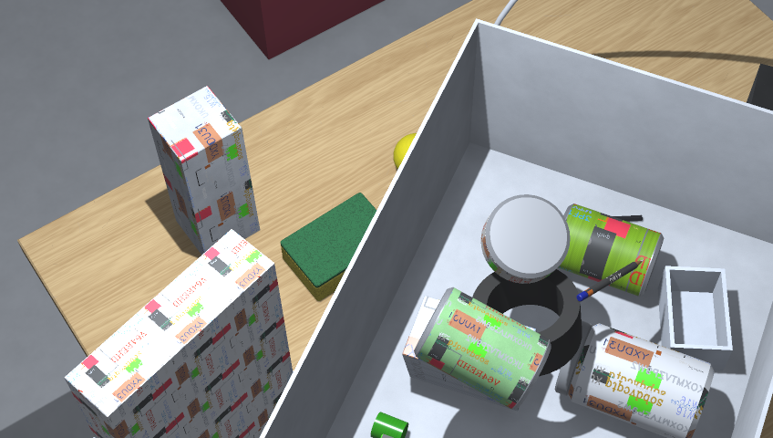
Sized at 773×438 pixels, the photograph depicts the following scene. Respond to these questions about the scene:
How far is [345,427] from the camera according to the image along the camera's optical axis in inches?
53.11

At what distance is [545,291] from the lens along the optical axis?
50.95 inches

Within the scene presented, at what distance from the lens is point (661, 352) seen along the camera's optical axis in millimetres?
1301

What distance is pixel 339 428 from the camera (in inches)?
53.09

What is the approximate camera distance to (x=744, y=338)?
1.400m

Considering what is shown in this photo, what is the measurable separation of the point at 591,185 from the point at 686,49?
0.254 metres

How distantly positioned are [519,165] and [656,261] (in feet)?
0.660

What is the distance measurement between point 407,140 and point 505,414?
34.6 centimetres

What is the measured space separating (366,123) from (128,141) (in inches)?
41.27

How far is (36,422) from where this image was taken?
2.180 meters

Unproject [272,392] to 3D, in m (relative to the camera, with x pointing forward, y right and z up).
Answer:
(1.266, -0.114, -0.173)

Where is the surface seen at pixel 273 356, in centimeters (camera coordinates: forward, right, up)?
(121.5, -10.8, -13.1)

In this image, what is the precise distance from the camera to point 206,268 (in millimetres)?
1096

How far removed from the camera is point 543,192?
4.948ft

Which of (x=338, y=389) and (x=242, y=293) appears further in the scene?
(x=338, y=389)

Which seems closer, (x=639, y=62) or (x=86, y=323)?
(x=86, y=323)

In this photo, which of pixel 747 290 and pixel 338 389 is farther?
pixel 747 290
